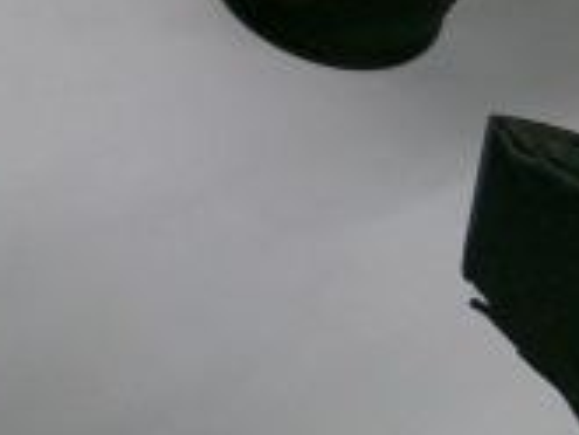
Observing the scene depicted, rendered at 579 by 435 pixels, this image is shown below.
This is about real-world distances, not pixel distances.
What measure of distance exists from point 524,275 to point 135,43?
0.523 feet

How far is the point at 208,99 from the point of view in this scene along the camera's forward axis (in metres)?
0.223

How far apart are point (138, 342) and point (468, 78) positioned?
0.489 ft

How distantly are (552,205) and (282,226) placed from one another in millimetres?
119

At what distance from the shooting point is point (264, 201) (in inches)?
8.24

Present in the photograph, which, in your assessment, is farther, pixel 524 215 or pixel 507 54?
pixel 507 54

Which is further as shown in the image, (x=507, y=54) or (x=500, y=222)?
(x=507, y=54)

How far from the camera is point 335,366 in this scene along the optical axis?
18.9cm

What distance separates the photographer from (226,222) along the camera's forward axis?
0.660 feet

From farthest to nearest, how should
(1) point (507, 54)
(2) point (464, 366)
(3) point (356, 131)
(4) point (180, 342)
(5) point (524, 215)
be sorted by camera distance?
(1) point (507, 54) → (3) point (356, 131) → (2) point (464, 366) → (4) point (180, 342) → (5) point (524, 215)

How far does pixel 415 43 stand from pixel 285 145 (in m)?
0.064

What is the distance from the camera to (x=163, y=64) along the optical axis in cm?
22.4

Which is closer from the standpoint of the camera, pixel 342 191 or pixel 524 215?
pixel 524 215

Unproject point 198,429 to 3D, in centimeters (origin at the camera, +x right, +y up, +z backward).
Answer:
(-2.0, -4.6, -16.9)

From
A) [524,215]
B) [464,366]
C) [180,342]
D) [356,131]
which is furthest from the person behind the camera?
[356,131]

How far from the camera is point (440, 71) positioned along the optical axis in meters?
0.263

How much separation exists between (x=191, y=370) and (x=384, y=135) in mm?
100

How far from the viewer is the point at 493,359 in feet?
0.678

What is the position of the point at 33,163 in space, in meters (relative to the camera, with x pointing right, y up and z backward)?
(-0.067, 0.014, -0.191)

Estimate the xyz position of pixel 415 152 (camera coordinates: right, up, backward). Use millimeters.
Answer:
(36, 20, -238)

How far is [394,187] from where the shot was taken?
0.228 metres

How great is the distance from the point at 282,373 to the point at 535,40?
169mm

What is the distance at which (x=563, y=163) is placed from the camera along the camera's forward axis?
9.2cm
